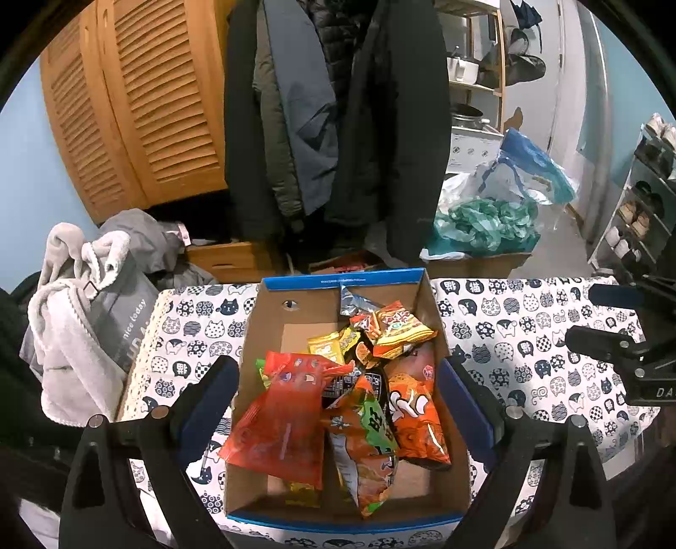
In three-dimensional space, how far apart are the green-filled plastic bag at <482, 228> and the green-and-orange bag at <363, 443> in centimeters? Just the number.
49.0
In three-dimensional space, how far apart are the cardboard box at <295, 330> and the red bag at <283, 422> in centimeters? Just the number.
22.2
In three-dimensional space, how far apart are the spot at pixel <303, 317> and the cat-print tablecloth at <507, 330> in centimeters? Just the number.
35.7
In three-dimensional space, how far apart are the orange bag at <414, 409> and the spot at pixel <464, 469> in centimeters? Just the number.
8.8
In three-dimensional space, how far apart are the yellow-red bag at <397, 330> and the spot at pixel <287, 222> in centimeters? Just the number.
48.1
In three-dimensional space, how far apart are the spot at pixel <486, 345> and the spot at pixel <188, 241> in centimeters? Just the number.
95.0
